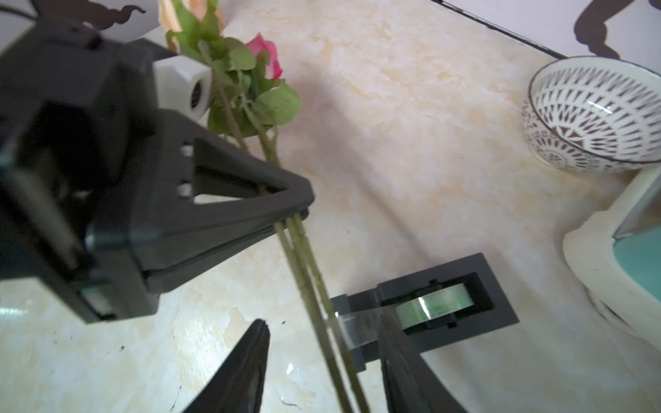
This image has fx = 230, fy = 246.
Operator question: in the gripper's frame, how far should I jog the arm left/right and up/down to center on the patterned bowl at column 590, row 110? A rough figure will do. 0.27 m to the right, 0.06 m up
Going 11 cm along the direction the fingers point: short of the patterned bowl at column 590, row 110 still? yep
